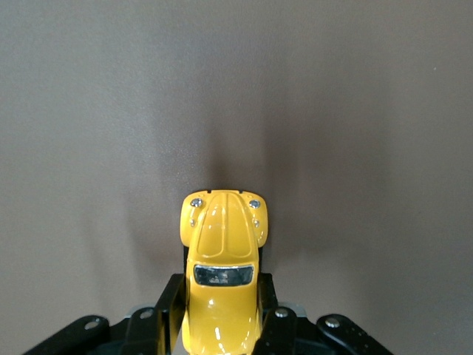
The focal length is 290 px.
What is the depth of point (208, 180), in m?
0.160
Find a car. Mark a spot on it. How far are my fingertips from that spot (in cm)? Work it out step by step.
Where the fingertips would meet: pixel (220, 289), depth ≈ 16.4 cm
Car: pixel (222, 277), depth ≈ 13.7 cm
Ahead = object depth − fingertip depth = 13.7 − 16.4 = -2.7 cm
Right of the fingertips ≈ 0.3 cm
Down from the fingertips ≈ -1.6 cm
Total distance = √(ahead² + right² + down²) = √((-2.7)² + 0.3² + (-1.6)²) = 3.2 cm
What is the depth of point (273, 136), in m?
0.158
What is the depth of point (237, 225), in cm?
14.2
